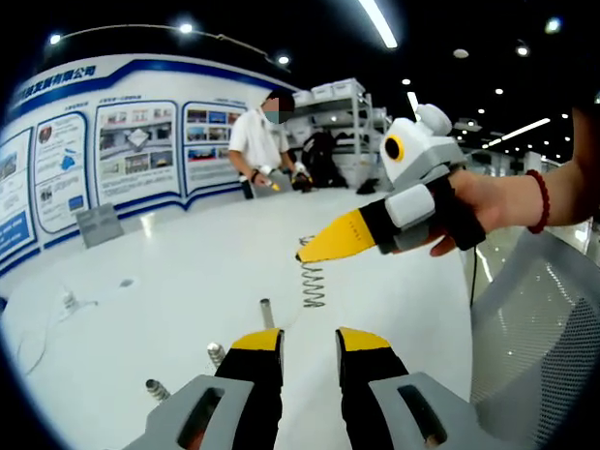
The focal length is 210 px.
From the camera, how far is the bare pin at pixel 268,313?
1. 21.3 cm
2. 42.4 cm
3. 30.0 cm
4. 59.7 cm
1. 21.3 cm
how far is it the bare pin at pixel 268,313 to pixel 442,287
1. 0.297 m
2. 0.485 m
1. 0.297 m
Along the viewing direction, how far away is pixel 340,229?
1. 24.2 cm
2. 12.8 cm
2. 12.8 cm
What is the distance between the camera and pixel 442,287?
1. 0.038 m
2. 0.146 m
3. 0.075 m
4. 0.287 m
4. 0.287 m
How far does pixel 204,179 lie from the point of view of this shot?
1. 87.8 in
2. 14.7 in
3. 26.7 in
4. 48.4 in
1. 87.8 in
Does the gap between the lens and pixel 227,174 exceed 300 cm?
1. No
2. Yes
1. No
